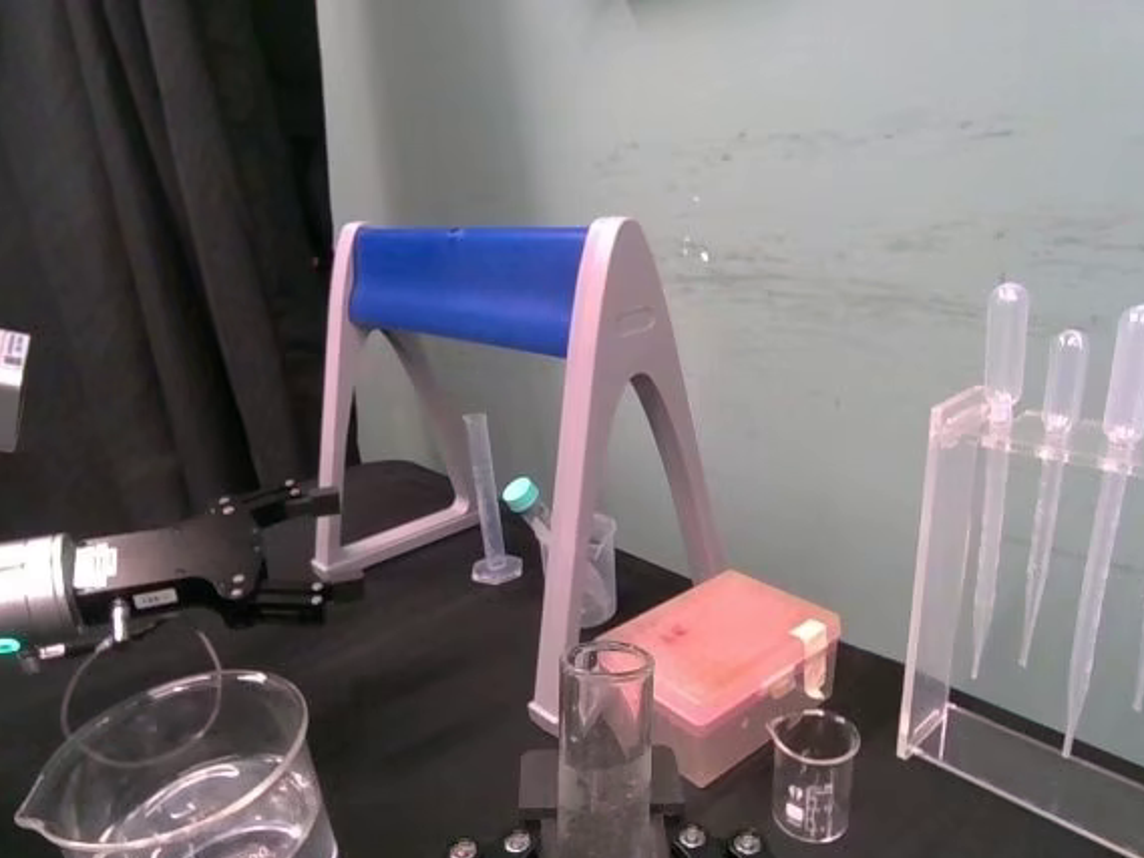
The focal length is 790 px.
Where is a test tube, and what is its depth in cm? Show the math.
Position in the image: (608, 678)
Endpoints: (559, 786), (650, 786)
Span in pixels = 650 - 559 = 91 px
Physical span ≈ 1.7 cm
Distance = focal length · physical span / span in pixels = 790 · 1.7 / 91 = 14.8 cm
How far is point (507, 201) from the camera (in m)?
1.04
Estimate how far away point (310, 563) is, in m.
0.68
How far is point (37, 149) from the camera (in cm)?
100.1
